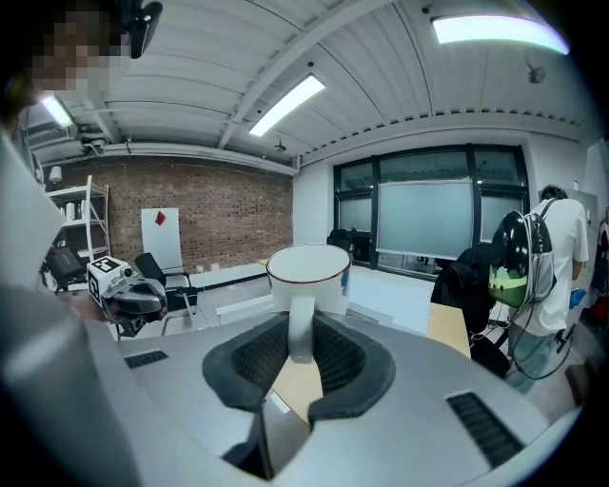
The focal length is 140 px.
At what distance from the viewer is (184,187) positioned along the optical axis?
2096mm

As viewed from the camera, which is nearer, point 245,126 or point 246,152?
point 245,126

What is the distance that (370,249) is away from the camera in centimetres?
273.4

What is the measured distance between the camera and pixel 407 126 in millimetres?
1588

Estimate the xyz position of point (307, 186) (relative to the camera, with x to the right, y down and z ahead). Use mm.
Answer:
(125, -1370, 3390)

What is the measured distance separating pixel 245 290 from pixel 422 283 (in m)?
3.238

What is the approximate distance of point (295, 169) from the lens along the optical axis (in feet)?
10.763

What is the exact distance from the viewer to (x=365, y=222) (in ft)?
9.192

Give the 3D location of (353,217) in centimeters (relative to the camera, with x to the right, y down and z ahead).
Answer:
(109.5, -55.0, 298.6)

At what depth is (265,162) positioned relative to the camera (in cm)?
275.9

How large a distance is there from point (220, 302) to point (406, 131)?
161.75 inches

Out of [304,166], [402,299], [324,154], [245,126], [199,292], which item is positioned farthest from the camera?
[304,166]

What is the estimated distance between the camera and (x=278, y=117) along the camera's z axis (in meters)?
1.376

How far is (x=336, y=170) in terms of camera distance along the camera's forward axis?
3098mm

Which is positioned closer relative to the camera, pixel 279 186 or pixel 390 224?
pixel 390 224

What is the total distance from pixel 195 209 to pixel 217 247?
0.854 m

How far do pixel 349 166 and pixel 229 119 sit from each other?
2491mm

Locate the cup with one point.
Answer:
(307, 278)
